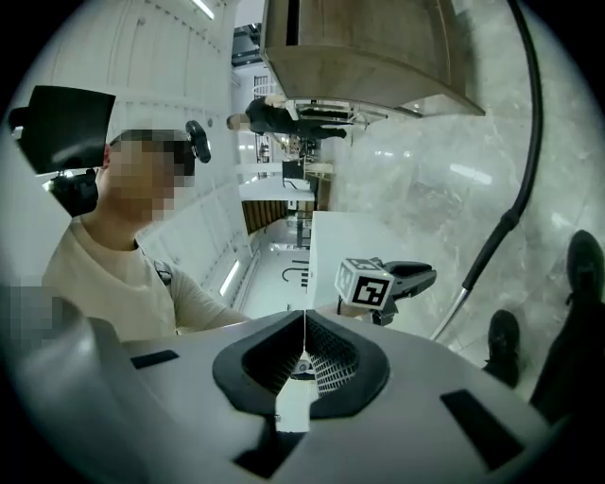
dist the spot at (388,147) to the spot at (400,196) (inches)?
approx. 17.0 in
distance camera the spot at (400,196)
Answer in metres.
approx. 0.832 m
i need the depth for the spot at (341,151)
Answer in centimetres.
approx. 233.5 cm
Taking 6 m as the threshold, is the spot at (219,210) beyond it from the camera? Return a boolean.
false
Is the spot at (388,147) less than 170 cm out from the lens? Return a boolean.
true
